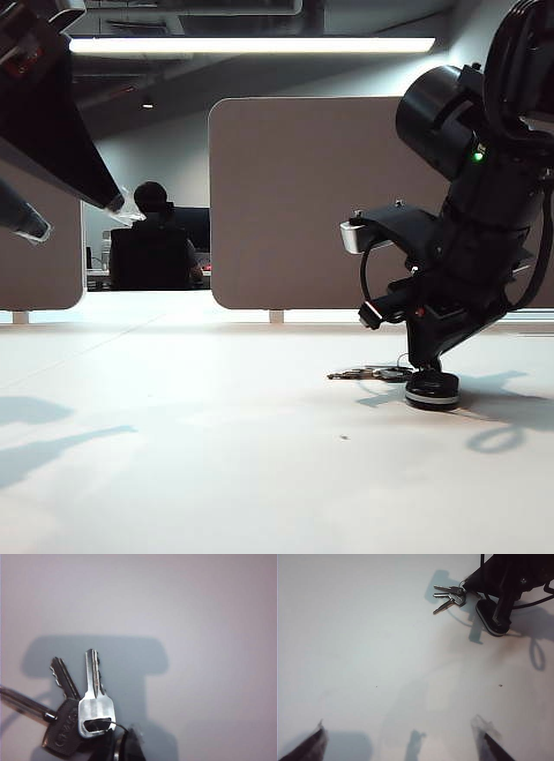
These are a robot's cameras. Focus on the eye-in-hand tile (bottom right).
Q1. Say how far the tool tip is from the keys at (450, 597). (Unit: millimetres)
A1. 272 mm.

